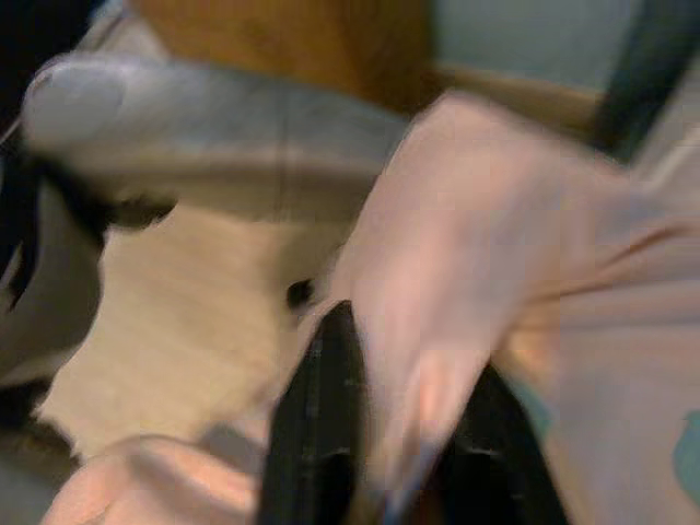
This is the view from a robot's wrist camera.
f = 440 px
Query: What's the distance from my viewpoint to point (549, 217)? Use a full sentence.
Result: The camera's distance to point (549, 217) comes out to 3.7 inches.
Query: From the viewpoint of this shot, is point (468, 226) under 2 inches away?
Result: no
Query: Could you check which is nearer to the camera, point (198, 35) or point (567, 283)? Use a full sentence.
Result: In this photo, of point (198, 35) and point (567, 283), the one closer to the camera is point (567, 283).
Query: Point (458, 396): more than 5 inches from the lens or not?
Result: no
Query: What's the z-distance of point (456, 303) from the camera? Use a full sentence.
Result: The distance between the lens and point (456, 303) is 3.0 inches.
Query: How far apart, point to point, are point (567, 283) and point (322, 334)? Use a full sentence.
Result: Taking depth into account, point (567, 283) and point (322, 334) are 2.2 inches apart.
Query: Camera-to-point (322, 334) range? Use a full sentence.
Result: Along the camera's viewing axis, point (322, 334) is 3.4 inches out.
